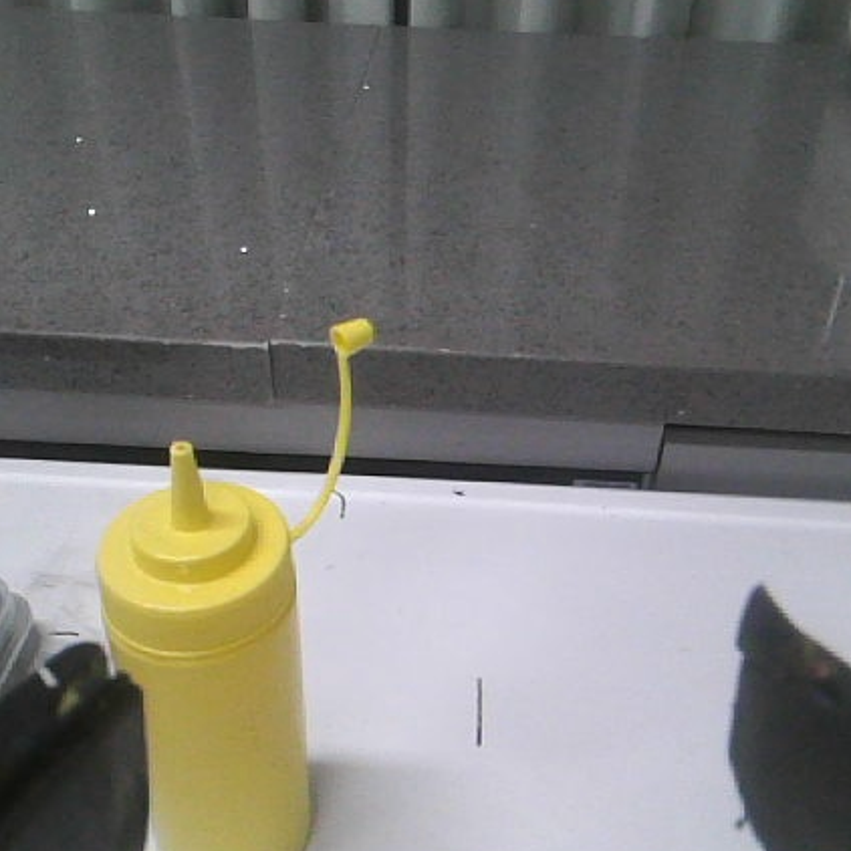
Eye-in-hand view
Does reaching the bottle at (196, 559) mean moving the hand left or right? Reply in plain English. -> From the hand's current position, the bottle at (196, 559) is to the left.
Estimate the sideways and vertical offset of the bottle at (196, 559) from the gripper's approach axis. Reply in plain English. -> The in-plane displacement from the gripper axis to the bottle at (196, 559) amounts to 0.068 metres left and 0.067 metres down.
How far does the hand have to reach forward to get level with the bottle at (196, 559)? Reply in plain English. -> The approach-axis offset between the TCP and the bottle at (196, 559) is 0.165 metres.
